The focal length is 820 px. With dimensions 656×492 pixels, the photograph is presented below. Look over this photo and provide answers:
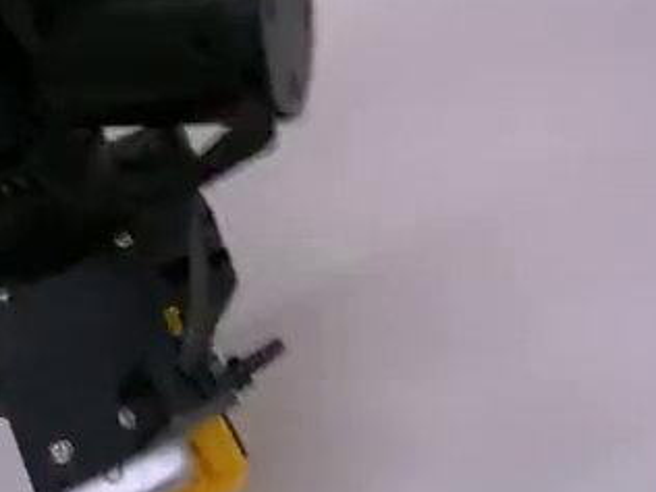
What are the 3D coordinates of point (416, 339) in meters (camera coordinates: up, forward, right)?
(-0.044, 0.396, 0.042)

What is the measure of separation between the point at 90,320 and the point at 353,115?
0.26 meters

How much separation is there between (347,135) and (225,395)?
9.49 inches

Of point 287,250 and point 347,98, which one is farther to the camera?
point 347,98

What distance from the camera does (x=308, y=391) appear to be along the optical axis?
387 mm

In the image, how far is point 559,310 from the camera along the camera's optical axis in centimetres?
40.0

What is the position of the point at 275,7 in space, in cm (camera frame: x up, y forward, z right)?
(5.5, 18.5, -1.2)

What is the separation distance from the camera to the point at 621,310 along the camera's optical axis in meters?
0.40

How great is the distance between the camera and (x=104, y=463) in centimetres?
21.8

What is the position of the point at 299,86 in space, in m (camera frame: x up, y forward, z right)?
(0.043, 0.215, -0.008)

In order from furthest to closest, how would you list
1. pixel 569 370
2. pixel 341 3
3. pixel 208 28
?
1. pixel 341 3
2. pixel 569 370
3. pixel 208 28

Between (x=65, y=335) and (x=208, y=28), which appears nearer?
(x=208, y=28)

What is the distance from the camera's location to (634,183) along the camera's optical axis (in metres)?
0.43

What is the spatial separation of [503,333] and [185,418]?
0.21 meters

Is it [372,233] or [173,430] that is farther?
[372,233]

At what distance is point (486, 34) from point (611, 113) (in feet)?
0.29

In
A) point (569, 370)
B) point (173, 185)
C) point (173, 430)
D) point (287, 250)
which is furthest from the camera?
point (287, 250)

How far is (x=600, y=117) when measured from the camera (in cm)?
45.4

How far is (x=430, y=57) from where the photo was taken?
48.2cm

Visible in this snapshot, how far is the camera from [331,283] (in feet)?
1.35

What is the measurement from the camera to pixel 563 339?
1.285 ft

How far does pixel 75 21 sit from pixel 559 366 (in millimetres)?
284

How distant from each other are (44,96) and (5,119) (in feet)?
0.07
